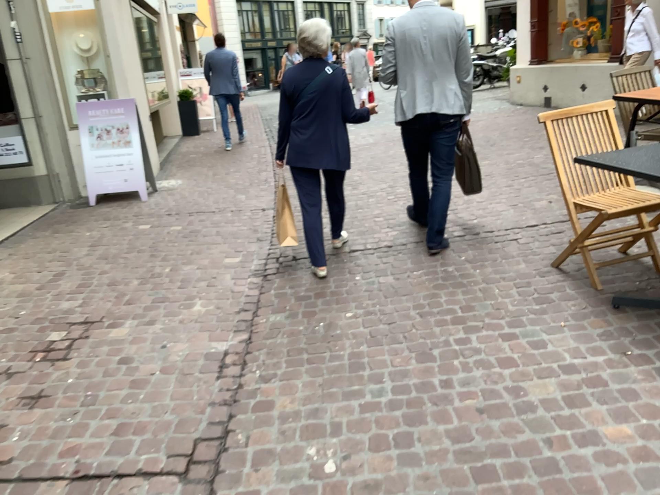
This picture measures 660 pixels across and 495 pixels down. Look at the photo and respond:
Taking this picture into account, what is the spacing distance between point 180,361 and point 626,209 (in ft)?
7.91

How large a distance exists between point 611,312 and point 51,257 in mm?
4006

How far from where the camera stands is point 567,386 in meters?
2.21

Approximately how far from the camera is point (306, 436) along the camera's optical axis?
2.16 metres

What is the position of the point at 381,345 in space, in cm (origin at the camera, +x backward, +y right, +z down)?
(-272, 28, 48)

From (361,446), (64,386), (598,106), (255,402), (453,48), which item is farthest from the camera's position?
(453,48)

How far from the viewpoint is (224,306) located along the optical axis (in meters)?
3.38

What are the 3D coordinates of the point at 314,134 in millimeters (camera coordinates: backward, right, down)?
(-3473, -62, -719)

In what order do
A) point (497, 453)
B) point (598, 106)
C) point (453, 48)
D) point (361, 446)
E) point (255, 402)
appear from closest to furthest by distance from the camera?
point (497, 453), point (361, 446), point (255, 402), point (598, 106), point (453, 48)

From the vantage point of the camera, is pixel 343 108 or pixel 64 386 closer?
pixel 64 386

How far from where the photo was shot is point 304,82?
3.39 m

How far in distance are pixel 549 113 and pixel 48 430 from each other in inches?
117

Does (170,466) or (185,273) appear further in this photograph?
(185,273)

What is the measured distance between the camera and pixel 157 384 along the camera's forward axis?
262 centimetres

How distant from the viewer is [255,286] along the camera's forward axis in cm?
365

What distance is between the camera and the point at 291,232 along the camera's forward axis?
4.43 m

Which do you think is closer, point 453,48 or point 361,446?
point 361,446

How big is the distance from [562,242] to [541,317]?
1.05 metres

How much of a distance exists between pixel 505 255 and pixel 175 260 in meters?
2.41

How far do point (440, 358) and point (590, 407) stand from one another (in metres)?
0.66

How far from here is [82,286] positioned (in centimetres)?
383

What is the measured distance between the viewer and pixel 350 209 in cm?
496

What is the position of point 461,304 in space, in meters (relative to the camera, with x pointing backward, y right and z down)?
(-2.99, 0.75, 0.31)
